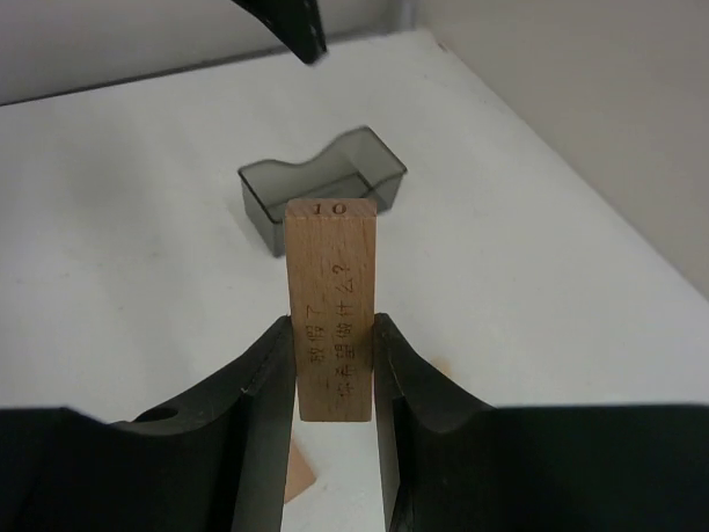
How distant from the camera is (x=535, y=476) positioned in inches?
1.22

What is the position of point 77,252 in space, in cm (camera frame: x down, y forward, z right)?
(-1.4, 44.6, -27.3)

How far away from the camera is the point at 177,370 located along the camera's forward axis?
0.395 m

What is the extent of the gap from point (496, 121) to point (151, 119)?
0.465m

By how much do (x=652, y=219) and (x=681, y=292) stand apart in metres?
0.091

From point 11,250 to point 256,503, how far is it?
0.480 meters

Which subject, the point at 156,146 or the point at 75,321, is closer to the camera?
the point at 75,321

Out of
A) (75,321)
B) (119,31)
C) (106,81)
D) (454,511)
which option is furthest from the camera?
(106,81)

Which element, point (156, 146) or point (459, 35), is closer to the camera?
point (156, 146)

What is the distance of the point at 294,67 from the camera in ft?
2.178

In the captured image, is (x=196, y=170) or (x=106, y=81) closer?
(x=196, y=170)

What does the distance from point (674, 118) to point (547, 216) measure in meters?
0.161

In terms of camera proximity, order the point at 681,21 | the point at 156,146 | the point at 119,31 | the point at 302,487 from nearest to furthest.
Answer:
the point at 302,487, the point at 681,21, the point at 156,146, the point at 119,31

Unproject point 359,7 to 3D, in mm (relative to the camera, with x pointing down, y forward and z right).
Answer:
(-442, 777, 9)

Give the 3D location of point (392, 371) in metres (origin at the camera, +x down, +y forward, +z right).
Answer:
(0.022, 0.096, 0.008)

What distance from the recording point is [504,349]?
1.480 ft

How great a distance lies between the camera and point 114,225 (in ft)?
1.541

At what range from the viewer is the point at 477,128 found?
641mm

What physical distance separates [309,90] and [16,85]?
39.7 cm

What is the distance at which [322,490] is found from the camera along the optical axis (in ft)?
1.176

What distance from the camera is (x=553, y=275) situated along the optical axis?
511 mm

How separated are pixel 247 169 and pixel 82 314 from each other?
0.667ft

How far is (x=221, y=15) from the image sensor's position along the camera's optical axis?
679mm
